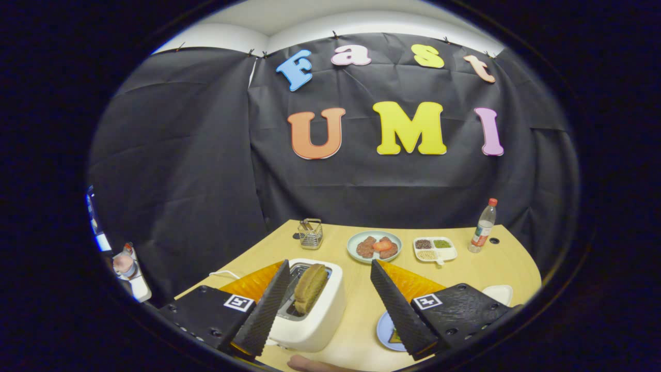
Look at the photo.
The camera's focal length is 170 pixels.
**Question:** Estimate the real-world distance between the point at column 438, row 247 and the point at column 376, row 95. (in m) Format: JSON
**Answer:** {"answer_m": 0.834}

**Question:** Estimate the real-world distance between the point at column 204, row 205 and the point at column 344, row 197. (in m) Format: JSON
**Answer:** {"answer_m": 0.724}

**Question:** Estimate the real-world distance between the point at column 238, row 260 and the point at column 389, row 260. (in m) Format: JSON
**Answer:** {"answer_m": 0.532}

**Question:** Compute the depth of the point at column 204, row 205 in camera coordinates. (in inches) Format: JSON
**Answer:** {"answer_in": 24.2}

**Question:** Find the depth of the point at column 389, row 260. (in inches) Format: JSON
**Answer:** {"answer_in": 18.8}

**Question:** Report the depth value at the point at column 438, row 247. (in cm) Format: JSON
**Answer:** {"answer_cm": 49.4}

